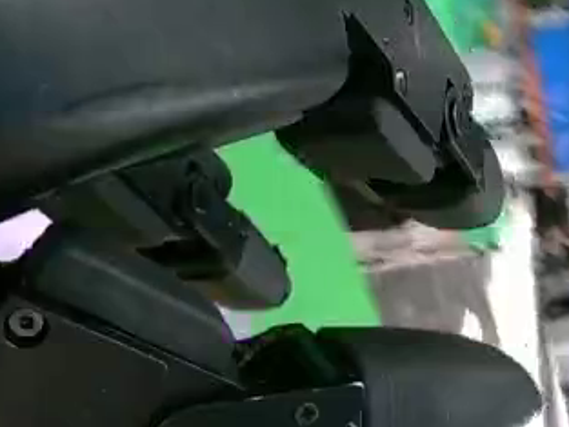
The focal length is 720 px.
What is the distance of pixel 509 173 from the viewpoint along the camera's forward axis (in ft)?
3.82

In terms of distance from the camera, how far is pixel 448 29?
1.00 metres

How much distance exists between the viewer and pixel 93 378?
8.9cm

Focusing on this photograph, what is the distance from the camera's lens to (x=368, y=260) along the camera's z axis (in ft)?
4.03

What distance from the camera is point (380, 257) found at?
3.981 ft

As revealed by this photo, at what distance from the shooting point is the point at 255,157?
19.62 inches

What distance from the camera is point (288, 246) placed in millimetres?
515

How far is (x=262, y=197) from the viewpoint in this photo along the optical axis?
493 mm

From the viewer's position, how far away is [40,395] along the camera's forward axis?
0.09 meters
